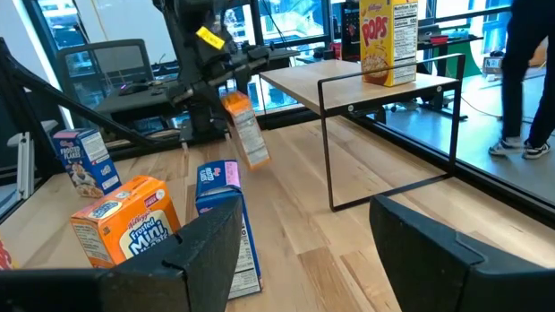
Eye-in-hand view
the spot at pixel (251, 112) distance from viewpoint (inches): 18.3
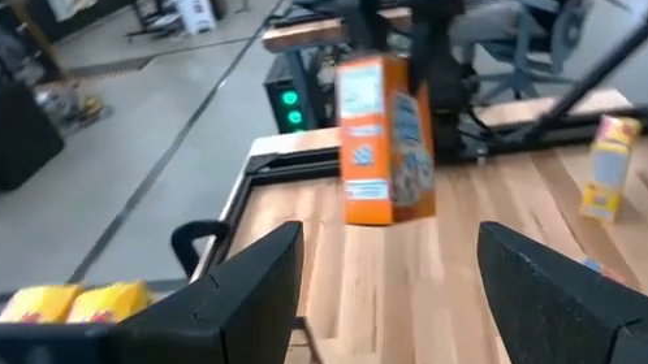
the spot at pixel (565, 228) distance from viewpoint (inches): 21.8
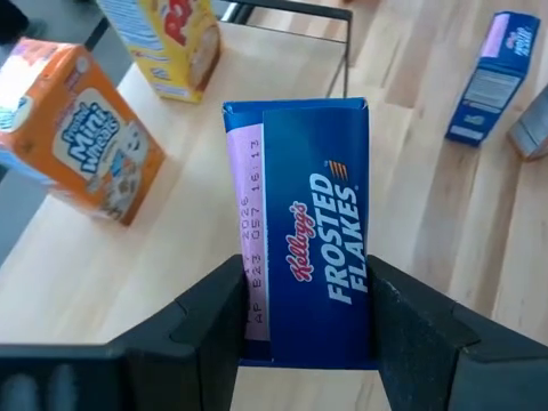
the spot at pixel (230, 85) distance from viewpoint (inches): 13.3
